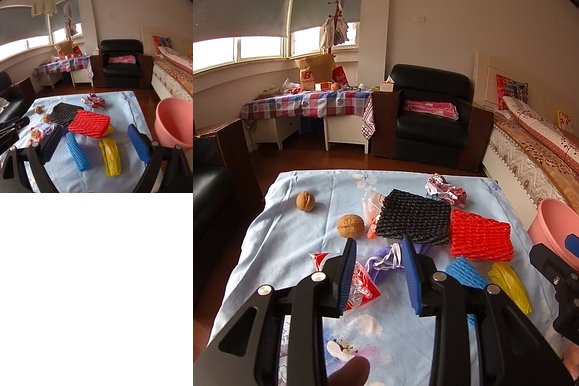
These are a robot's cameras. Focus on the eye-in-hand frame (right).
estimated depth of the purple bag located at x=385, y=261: 20.8 centimetres
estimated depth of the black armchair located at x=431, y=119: 129.0 centimetres
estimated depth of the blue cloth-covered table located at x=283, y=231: 25.5 centimetres
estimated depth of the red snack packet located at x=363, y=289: 18.1 centimetres
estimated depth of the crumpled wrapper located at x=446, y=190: 33.6 centimetres
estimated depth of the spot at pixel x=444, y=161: 139.2 centimetres
